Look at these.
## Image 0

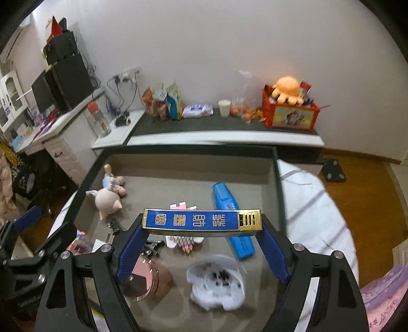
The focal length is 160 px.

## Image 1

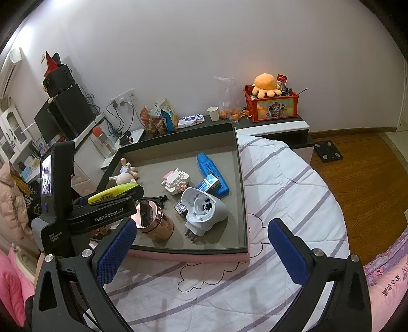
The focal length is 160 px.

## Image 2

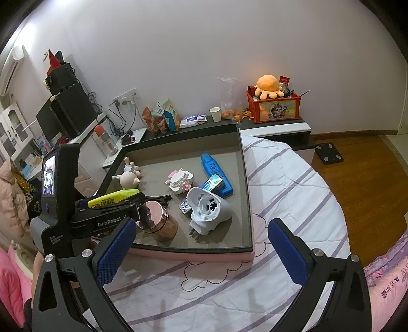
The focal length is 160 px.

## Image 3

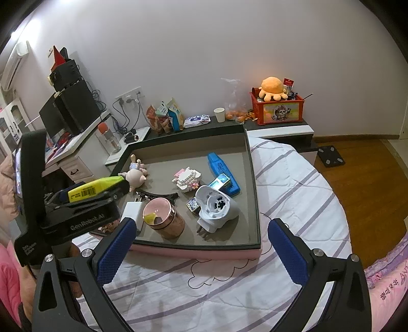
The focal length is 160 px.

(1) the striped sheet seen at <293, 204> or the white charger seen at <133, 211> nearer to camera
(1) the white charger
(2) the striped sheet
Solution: 2
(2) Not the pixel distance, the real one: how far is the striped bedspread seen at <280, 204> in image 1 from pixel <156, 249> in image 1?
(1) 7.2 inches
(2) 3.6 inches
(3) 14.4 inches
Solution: 1
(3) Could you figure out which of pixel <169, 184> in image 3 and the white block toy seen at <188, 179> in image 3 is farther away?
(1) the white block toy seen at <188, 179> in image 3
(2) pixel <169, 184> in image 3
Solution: 2
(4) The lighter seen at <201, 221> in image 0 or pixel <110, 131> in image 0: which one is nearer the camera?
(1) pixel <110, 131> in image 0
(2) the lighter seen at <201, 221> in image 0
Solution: 2
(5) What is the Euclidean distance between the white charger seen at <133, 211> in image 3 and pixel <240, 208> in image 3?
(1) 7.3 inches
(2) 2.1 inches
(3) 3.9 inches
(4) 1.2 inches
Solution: 1
